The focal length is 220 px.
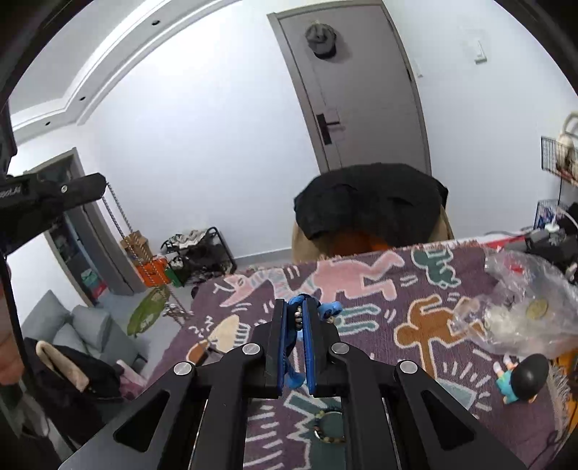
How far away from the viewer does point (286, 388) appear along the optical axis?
312mm

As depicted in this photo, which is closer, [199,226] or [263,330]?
[263,330]

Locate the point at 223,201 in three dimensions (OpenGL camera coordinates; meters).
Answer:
(-0.593, 0.407, -1.813)

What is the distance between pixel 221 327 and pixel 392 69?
178.8 cm

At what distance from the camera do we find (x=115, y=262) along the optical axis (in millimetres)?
2147

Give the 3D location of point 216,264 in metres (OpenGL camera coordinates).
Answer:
(-0.682, -0.144, -1.933)

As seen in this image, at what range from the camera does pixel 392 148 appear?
140.4 centimetres

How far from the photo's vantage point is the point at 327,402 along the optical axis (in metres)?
0.27

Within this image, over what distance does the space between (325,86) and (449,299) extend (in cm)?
150.6

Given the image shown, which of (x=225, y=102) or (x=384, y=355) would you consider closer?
(x=384, y=355)

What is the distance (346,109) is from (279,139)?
1.768 feet

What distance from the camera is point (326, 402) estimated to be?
0.27 meters

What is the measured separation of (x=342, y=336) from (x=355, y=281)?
0.14 meters

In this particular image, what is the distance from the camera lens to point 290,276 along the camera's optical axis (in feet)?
1.76

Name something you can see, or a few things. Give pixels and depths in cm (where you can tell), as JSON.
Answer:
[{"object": "thin metal chain", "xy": [119, 225]}, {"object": "blue jewelry stand", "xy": [327, 308], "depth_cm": 13.1}, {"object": "patterned cloth", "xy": [415, 289], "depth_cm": 39.8}, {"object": "beaded bracelet", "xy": [327, 428]}, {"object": "clear plastic bag", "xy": [523, 307]}, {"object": "small figurine", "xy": [520, 376]}]

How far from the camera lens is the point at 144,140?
1542mm

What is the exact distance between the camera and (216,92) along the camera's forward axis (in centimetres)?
131.5

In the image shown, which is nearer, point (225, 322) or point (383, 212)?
point (225, 322)
